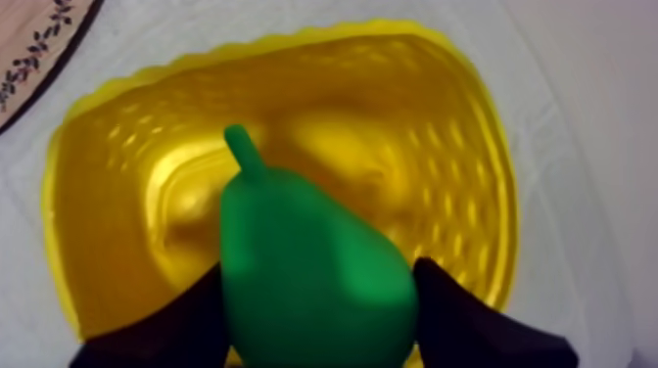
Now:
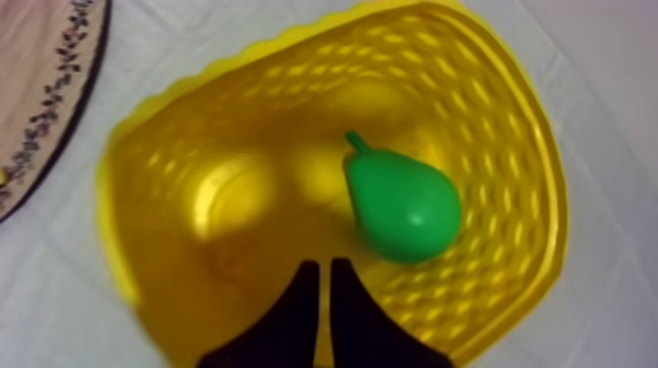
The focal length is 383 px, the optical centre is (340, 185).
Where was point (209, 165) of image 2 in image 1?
[173, 142]
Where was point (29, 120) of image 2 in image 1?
[13, 63]
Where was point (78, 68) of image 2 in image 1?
[70, 21]
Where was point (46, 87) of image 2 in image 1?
[36, 33]
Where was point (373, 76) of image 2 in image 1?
[352, 89]
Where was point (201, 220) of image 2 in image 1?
[153, 194]
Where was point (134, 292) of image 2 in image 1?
[66, 261]
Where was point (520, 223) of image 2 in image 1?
[465, 270]
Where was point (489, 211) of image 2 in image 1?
[438, 249]
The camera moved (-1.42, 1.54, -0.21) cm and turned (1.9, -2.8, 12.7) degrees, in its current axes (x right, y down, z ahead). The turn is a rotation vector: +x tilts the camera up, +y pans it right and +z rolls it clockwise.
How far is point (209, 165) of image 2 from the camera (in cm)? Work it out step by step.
In image 1: (173, 142)
Lens distortion: too large to triangulate
Estimated depth ≈ 21.7 cm
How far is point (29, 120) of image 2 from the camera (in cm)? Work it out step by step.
In image 1: (13, 63)
Lens distortion: too large to triangulate
Estimated depth ≈ 18.3 cm
